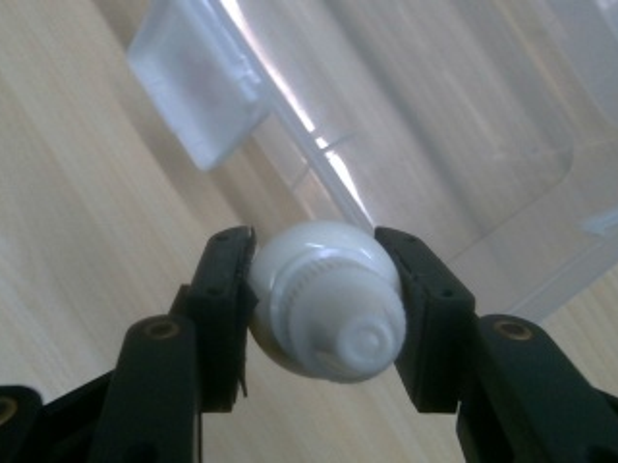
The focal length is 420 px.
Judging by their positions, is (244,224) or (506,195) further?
(506,195)

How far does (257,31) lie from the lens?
10.10 inches

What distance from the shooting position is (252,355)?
0.813ft

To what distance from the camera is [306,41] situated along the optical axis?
0.262m

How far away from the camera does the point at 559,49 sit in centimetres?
29.4

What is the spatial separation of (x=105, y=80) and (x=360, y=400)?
0.246 m

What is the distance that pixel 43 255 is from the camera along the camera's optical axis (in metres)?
0.228

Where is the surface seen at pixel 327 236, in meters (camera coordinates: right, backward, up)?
(0.004, -0.086, -0.001)

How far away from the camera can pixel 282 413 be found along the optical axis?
9.85 inches

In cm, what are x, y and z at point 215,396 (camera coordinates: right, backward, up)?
(-1.7, -7.4, -3.0)

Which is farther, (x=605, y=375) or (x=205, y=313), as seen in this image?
(x=605, y=375)

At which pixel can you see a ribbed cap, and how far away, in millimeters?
(325,290), 74 millimeters

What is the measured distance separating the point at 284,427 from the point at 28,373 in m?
0.151

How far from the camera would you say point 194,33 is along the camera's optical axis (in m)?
0.162

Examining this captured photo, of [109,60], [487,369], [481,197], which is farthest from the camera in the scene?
[481,197]

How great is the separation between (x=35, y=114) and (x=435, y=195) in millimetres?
246

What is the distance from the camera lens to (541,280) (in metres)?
0.284

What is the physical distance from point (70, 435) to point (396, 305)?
55mm
